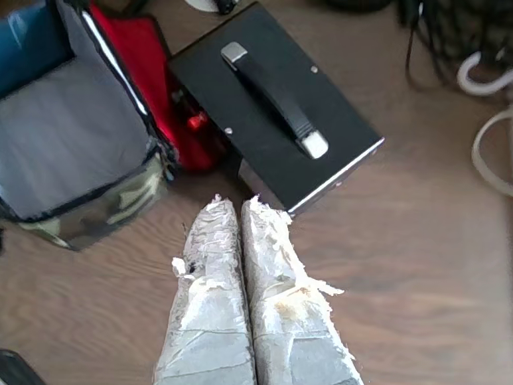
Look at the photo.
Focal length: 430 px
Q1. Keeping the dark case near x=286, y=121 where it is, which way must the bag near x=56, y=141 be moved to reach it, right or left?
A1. right

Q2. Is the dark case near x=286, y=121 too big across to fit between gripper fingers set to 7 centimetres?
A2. Yes.

